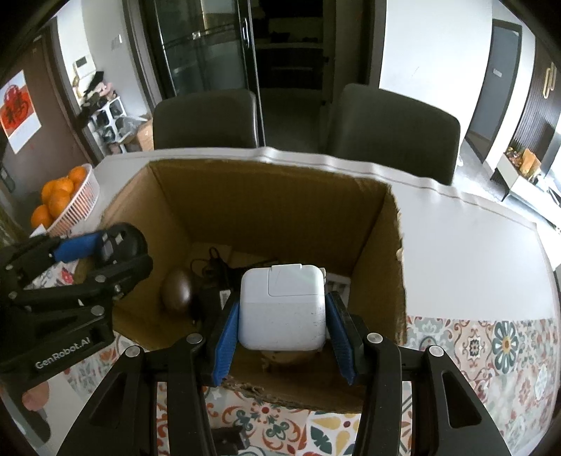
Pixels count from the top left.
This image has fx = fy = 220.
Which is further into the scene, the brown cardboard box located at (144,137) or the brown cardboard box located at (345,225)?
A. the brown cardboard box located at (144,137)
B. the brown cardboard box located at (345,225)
A. the brown cardboard box located at (144,137)
